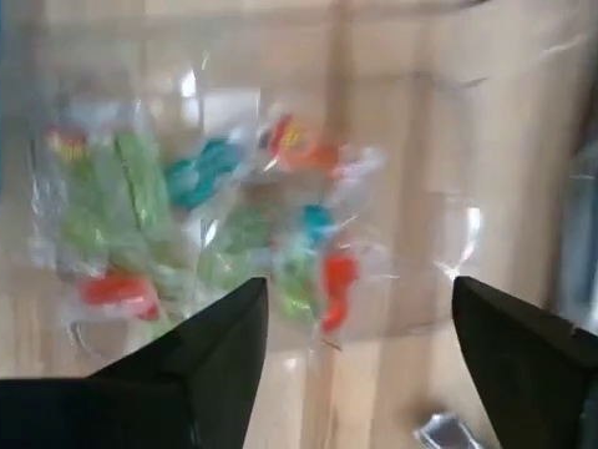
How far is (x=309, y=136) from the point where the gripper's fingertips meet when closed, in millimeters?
122

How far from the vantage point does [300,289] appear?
0.21m

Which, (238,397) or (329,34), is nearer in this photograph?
(238,397)

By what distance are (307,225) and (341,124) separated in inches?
2.21

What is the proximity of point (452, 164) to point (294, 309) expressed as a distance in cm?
11.8

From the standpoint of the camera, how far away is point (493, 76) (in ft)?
0.68

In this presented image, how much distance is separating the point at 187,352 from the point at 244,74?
16.9cm

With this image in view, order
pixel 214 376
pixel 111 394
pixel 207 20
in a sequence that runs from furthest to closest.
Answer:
pixel 207 20, pixel 214 376, pixel 111 394

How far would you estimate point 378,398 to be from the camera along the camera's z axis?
0.801ft

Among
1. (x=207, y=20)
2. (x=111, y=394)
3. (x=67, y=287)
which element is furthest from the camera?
(x=67, y=287)

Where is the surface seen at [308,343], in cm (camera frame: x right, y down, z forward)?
(0.6, 6.8, 23.0)

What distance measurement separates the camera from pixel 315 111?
21.0 cm

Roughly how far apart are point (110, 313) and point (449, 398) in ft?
0.67

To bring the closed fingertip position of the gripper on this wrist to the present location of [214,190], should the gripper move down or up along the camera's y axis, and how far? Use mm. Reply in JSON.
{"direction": "up", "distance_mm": 36}

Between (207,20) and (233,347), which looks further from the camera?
(207,20)

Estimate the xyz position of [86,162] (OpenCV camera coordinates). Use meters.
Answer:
(-0.106, -0.031, 0.210)

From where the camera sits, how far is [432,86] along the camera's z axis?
0.684 feet

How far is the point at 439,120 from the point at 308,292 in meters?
0.12

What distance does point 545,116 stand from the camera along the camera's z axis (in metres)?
0.21

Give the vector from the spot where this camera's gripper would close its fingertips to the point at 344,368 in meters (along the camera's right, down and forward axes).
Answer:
(0.009, 0.067, 0.131)

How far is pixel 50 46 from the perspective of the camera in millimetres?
201

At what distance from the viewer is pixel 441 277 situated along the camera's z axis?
0.753ft

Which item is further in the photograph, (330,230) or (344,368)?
(344,368)

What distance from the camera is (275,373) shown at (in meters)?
0.24

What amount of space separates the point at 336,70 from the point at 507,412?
0.17m

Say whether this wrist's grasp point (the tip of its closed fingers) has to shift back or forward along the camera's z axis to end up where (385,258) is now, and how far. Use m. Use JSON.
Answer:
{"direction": "forward", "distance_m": 0.115}

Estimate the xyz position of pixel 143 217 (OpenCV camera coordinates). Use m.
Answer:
(-0.076, -0.003, 0.205)
